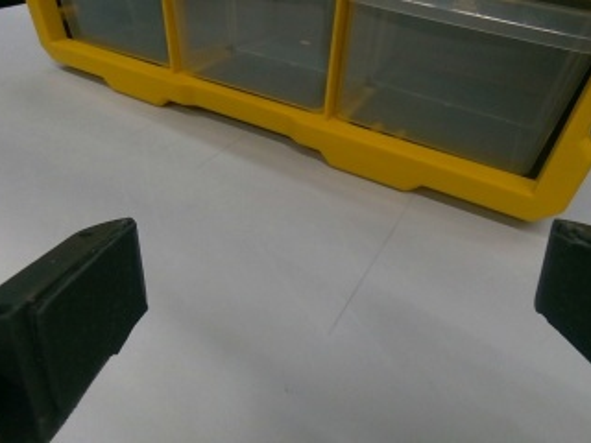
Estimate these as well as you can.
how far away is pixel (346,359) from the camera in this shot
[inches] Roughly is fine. About 6 inches from the camera.
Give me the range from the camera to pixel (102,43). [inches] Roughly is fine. 12 inches.
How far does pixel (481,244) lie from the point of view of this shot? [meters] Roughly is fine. I'd say 0.20 meters.
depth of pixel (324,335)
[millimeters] The depth is 160 millimeters.
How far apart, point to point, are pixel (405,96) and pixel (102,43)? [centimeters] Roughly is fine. Looks like 24 centimeters.
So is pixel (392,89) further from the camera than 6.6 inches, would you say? Yep.
